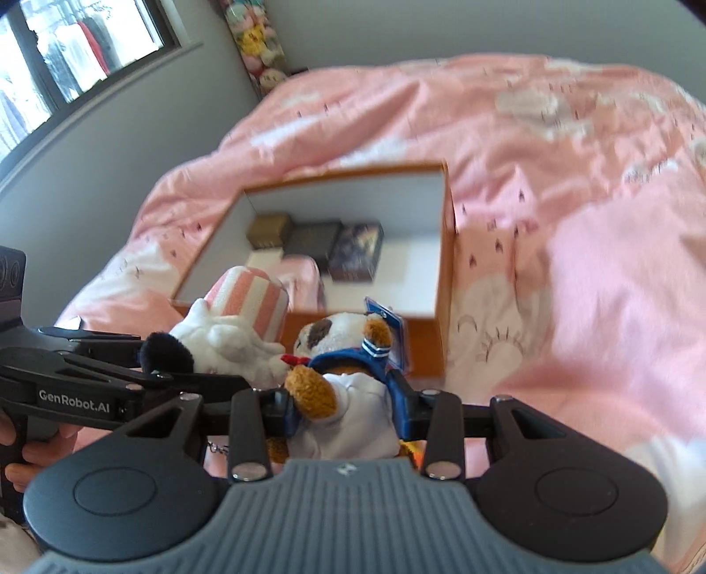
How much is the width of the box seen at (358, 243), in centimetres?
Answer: 6.3 centimetres.
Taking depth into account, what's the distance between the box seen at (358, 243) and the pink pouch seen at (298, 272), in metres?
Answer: 0.096 metres.
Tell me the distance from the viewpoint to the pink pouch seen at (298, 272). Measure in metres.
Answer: 0.403 metres.
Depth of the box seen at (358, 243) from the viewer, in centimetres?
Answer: 44.5 centimetres.
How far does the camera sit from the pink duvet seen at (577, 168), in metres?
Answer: 0.443 metres.
